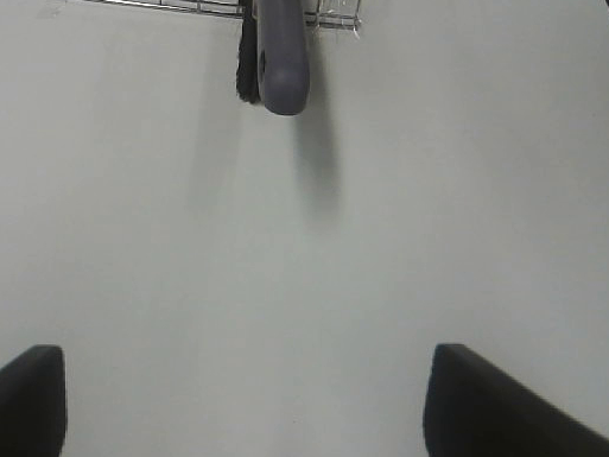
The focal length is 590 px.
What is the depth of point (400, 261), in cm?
40.1
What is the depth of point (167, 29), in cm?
53.1
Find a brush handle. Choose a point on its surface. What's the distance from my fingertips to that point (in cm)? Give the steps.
Where the fingertips would meet: pixel (246, 386), depth ≈ 12.0 cm
Brush handle: pixel (278, 12), depth ≈ 32.7 cm
Ahead = object depth − fingertip depth = 32.7 − 12.0 = 20.7 cm
Right of the fingertips ≈ 1.8 cm
Down from the fingertips ≈ -15.2 cm
Straight-line distance = √(ahead² + right² + down²) = √(20.7² + 1.8² + (-15.2)²) = 25.7 cm
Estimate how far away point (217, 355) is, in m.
0.355
